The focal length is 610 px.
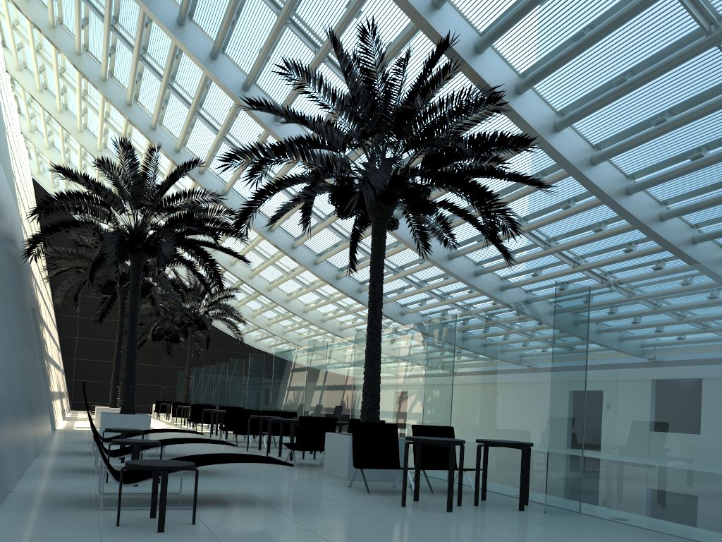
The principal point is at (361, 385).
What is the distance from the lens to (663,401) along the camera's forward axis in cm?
619

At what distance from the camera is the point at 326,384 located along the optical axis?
1488cm

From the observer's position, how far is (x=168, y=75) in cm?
1625

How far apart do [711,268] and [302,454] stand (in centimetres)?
926

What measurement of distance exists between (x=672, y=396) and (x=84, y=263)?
54.3 feet

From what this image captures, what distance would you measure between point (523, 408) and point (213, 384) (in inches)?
846

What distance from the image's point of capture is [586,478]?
7.05 m

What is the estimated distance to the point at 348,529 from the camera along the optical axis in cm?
536

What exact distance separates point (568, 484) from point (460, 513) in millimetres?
1411

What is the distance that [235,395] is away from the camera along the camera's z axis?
22590mm

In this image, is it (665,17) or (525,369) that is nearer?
(525,369)

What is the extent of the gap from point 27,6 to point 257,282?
12.3 meters

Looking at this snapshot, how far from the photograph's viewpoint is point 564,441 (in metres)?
7.03

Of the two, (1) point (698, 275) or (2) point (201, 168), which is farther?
(2) point (201, 168)

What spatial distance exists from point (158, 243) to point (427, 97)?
7699 mm

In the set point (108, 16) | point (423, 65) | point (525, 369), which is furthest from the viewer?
point (108, 16)

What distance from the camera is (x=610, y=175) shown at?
441 inches

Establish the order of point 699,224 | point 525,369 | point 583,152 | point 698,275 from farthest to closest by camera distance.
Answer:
1. point 699,224
2. point 583,152
3. point 525,369
4. point 698,275

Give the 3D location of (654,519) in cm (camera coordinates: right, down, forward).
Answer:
(296, 134, 619)

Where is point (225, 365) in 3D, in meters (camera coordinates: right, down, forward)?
(-5.55, -0.83, 25.29)

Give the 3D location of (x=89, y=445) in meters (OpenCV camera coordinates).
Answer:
(-5.49, 1.22, 12.45)

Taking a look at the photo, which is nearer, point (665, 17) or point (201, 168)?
point (201, 168)

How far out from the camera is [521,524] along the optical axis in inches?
243
